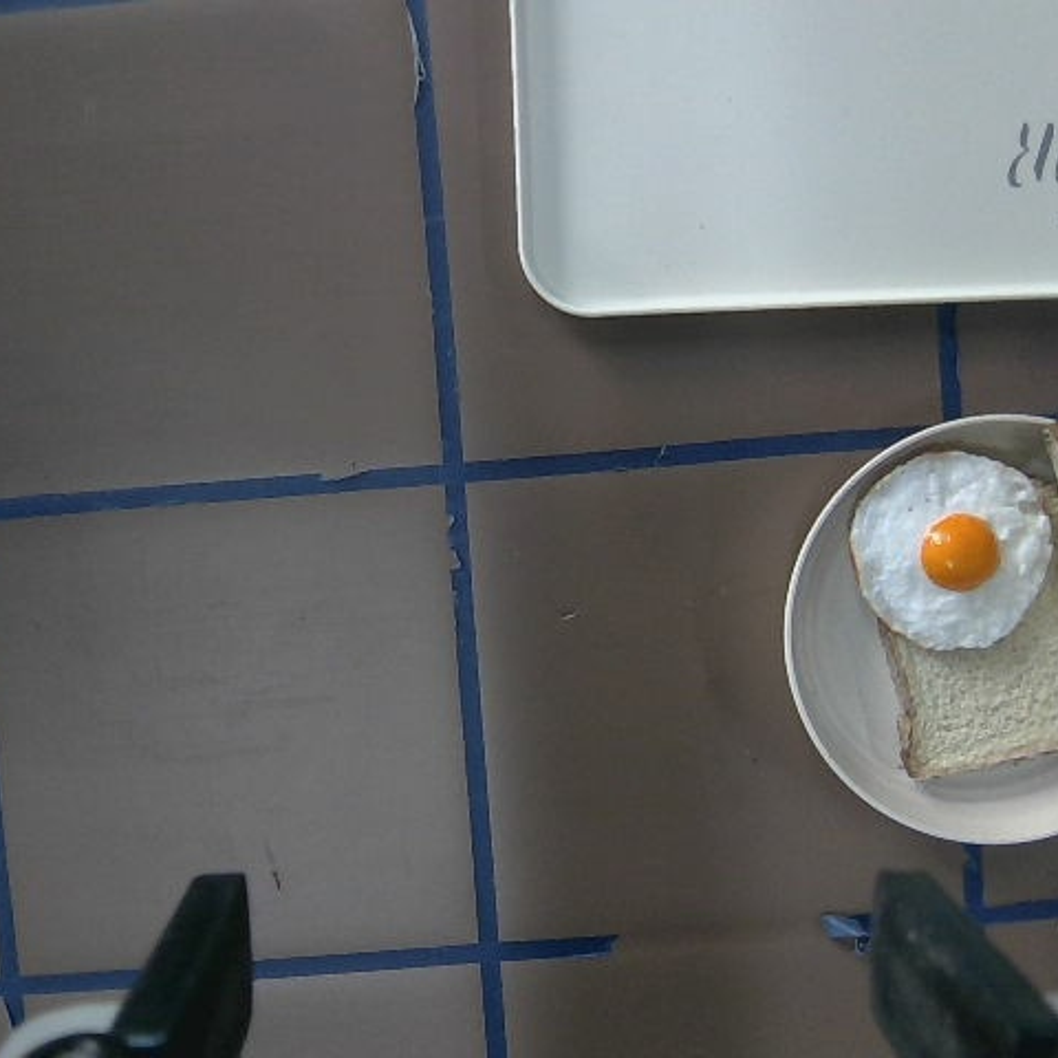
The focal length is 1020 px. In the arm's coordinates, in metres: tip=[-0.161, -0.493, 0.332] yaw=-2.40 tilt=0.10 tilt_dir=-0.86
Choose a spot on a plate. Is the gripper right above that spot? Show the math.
Plate: at (1048, 794)
Going straight down, the gripper lands at: (503, 642)
Offset right in the image ≈ 0.255 m
Offset up in the image ≈ -0.077 m
Image right, in the arm's axes = (cos(yaw), sin(yaw)) = (cos(-2.40), sin(-2.40)) = (-0.737, -0.675)
Image up, in the arm's axes = (-sin(yaw), cos(yaw)) = (0.675, -0.737)
Move = offset right × image right + offset up × image up = 0.255 × (-0.737, -0.675) + (-0.077) × (0.675, -0.737) = (-0.240, -0.115) m
Goal = tip + move = (-0.161, -0.493) + (-0.240, -0.115) = (-0.401, -0.608) m
Distance to move = √((-0.240)² + (-0.115)²) = 0.266 m
Lined up (within 0.02 m)? 0.266 ≥ 0.02, so no
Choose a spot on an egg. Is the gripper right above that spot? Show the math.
Egg: at (948, 534)
Going straight down, the gripper lands at: (503, 642)
Offset right in the image ≈ 0.198 m
Offset up in the image ≈ 0.048 m
Image right, in the arm's axes = (cos(yaw), sin(yaw)) = (cos(-2.40), sin(-2.40)) = (-0.737, -0.675)
Image up, in the arm's axes = (-sin(yaw), cos(yaw)) = (0.675, -0.737)
Move = offset right × image right + offset up × image up = 0.198 × (-0.737, -0.675) + 0.048 × (0.675, -0.737) = (-0.114, -0.169) m
Goal = tip + move = (-0.161, -0.493) + (-0.114, -0.169) = (-0.275, -0.662) m
Distance to move = √((-0.114)² + (-0.169)²) = 0.204 m
Lined up (within 0.02 m)? 0.204 ≥ 0.02, so no
